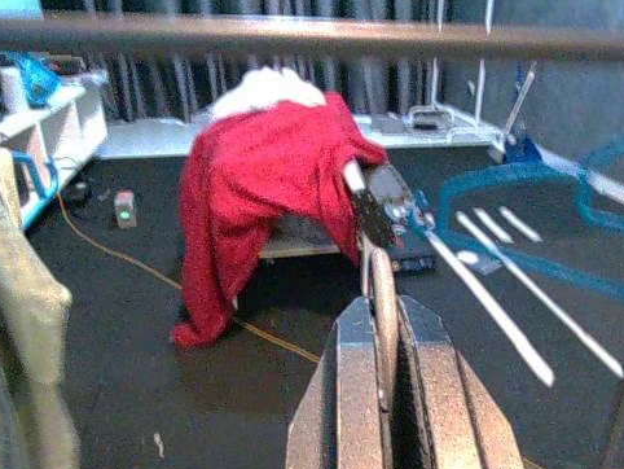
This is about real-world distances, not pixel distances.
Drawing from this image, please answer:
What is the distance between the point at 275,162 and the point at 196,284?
39.7 centimetres

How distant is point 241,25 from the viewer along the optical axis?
26.0 cm

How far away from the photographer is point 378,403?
0.074 meters

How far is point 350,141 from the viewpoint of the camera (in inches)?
59.95

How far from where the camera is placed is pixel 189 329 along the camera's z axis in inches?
59.61

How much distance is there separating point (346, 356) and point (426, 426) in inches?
0.65

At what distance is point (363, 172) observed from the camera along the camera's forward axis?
1.515 meters

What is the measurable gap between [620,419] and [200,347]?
1.056m

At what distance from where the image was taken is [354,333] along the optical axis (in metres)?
0.089

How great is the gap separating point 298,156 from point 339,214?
0.750 ft

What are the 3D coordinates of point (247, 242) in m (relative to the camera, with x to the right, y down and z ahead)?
(-0.164, 0.022, 1.374)

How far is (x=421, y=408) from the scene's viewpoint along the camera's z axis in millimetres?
74

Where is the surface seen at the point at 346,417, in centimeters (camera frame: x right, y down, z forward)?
(0.5, 2.5, 7.2)

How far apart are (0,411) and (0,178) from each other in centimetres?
15.0

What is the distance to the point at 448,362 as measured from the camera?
82mm

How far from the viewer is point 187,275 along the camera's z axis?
4.847ft

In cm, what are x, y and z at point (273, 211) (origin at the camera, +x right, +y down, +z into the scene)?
(-9.6, -5.8, 135.3)

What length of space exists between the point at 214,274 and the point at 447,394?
1391 mm
